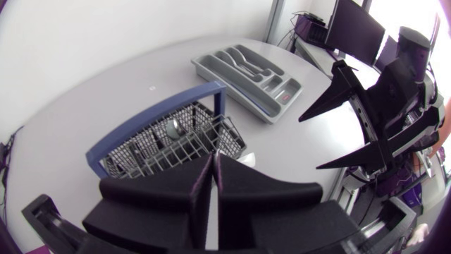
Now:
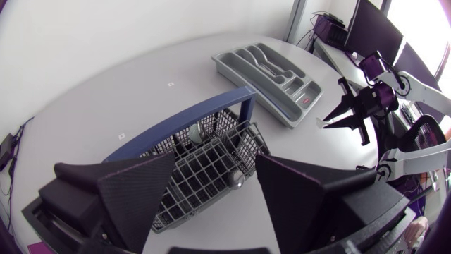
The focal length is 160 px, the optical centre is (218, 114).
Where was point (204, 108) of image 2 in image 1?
[174, 101]
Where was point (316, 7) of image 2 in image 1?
[296, 7]
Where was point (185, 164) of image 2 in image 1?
[163, 157]
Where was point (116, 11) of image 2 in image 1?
[99, 19]
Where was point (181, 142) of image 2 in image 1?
[160, 139]
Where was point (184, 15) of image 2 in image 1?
[165, 21]
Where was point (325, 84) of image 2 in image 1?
[305, 81]
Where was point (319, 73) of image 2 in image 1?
[299, 71]
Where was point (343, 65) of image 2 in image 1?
[325, 63]
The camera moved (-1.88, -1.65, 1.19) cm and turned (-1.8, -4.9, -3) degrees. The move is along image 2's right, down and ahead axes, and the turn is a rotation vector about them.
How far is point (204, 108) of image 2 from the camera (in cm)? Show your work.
Same point in image 1: (174, 101)
Lens distortion: small
Corrected for the turn = (174, 101) rotated by (1.8, 4.9, 3) degrees = (189, 94)
Disparity in x = 189 - 204 = -15 px
Pixels from centre = 189 - 218 = -29 px
Depth = (focal length * move right - pixels from centre * move ahead) / disparity = (160 * (-1.88) - (-29) * 1.19) / (-15) = (-300.8 - (-34.51)) / (-15) = -266.29 / (-15) = 17.8 cm
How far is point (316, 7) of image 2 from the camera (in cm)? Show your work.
Same point in image 1: (296, 7)
Lens distortion: too large to triangulate
Depth by eye ≈ 116.4 cm
